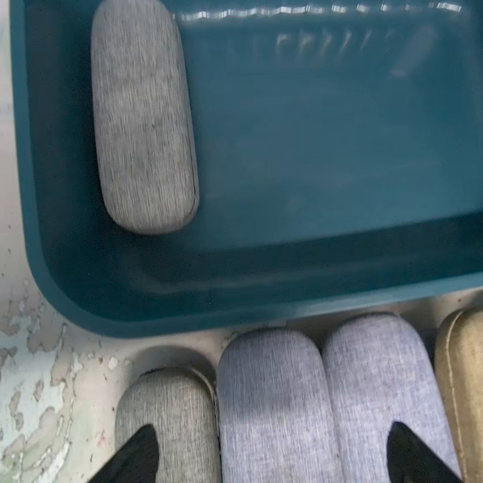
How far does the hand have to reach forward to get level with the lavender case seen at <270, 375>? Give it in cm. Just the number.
4.9
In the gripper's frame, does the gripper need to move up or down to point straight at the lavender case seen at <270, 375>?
down
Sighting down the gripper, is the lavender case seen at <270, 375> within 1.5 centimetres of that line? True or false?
False
